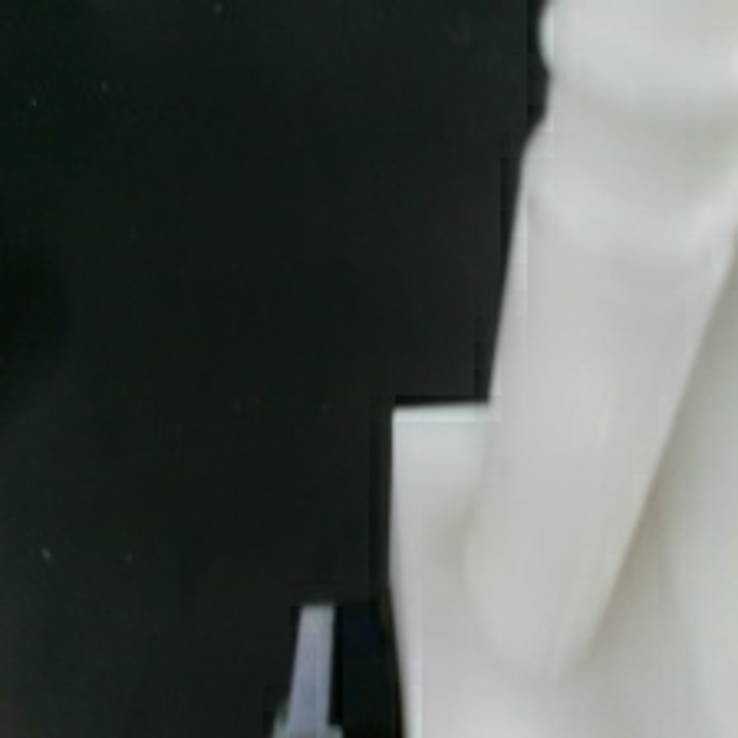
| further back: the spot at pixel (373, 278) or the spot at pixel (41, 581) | spot at pixel (373, 278) |
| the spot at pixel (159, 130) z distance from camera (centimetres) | 20 |
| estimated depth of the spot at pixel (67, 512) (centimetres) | 15 |
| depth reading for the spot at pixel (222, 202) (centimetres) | 19 |
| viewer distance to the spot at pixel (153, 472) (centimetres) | 16 |
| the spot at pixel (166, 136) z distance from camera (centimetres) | 20 |
